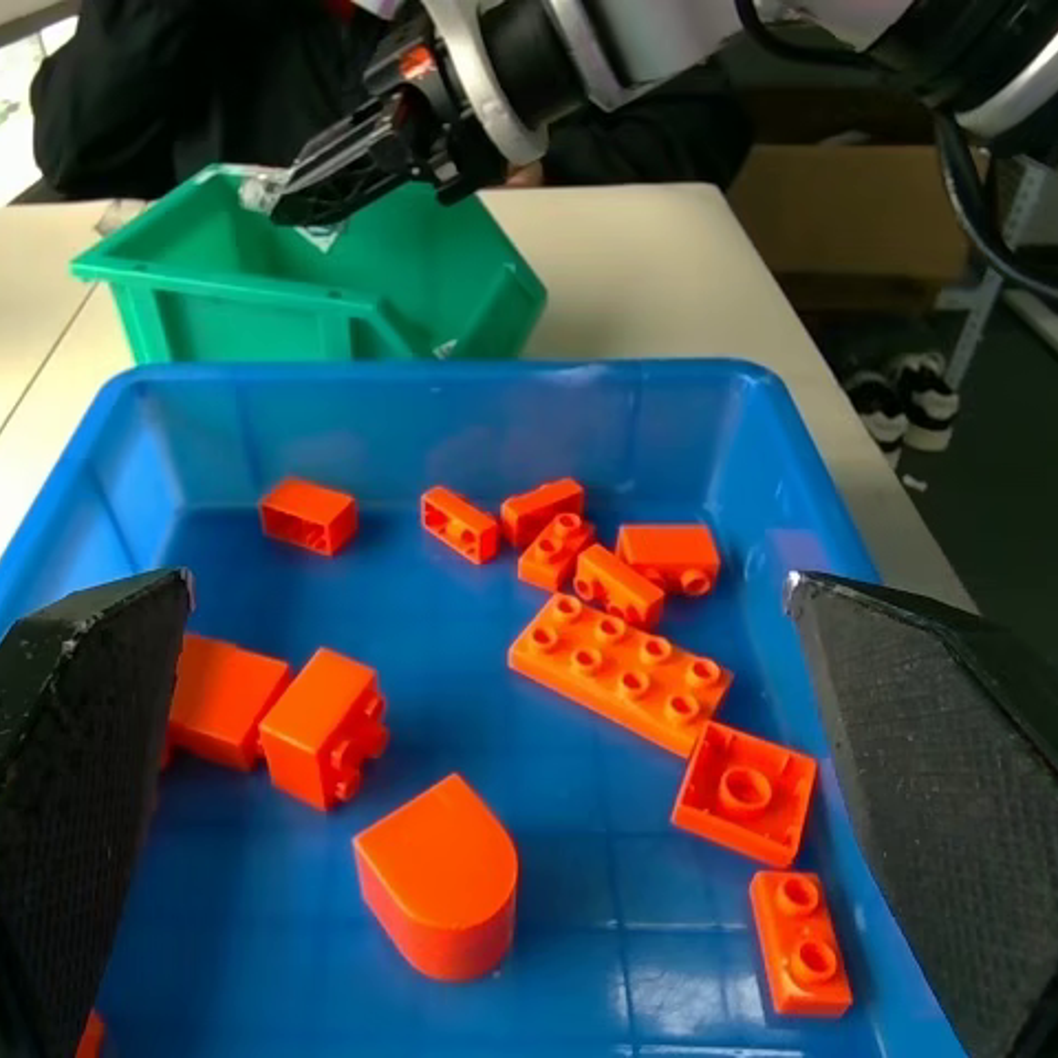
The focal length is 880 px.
Query: Toward which side of the frame must the rounded orange block at <439, 865> be moved to get to the short orange block at <796, 935>? Say left or right.
Result: Right
Query: Is the rounded orange block at <439, 865> too wide to fit between gripper fingers opened all the way to 2 centimetres?
Result: Yes
Query: is the short orange block at <796, 935> more than 3.5 centimetres across
Result: No
